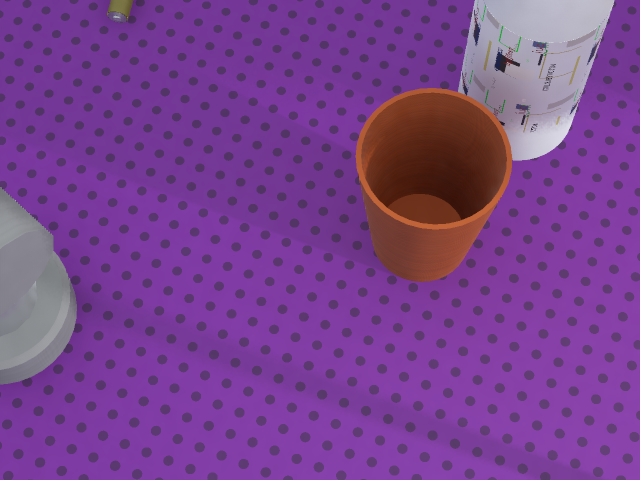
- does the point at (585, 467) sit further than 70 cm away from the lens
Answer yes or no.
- yes
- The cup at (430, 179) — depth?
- Depth: 93.2 cm.
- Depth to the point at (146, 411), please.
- It's about 89.7 cm away.
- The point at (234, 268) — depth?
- The camera is 93.3 cm from the point at (234, 268).
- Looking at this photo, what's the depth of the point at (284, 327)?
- 91.8 cm, roughly.
